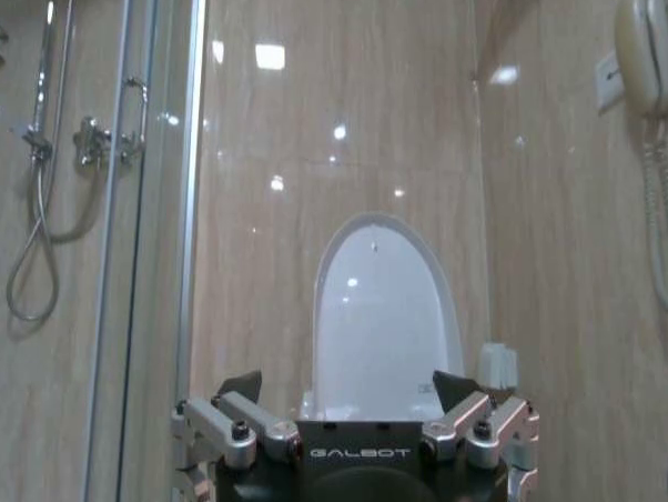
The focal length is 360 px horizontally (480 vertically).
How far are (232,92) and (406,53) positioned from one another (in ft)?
2.261

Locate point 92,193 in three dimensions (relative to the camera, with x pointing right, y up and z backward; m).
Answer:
(-0.808, 0.143, -1.196)

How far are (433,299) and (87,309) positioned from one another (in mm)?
1078

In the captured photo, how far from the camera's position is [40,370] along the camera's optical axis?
1092 mm

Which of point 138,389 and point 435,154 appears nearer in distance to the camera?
point 138,389

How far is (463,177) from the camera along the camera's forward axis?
1405 mm

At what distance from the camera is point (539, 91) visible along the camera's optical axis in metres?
1.103

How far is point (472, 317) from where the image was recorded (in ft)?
4.327

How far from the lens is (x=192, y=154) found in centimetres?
122.7

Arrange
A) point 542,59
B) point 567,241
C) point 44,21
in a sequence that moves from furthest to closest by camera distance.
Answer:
point 44,21 → point 542,59 → point 567,241

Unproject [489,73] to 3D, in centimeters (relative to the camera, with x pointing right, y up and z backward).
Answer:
(59.4, 50.6, -139.0)

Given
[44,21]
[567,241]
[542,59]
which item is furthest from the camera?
[44,21]

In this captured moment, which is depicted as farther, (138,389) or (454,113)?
(454,113)

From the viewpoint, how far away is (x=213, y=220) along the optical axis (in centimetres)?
124.7

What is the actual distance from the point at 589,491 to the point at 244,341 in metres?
0.997

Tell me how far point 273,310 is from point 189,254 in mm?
311

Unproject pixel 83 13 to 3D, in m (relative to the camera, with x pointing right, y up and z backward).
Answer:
(-0.887, 0.629, -1.277)

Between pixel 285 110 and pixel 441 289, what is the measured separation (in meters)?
0.750

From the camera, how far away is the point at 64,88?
48.51 inches

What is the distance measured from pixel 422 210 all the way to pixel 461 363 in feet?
1.797

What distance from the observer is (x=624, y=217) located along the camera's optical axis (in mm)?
806

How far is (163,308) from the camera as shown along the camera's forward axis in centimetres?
117.2
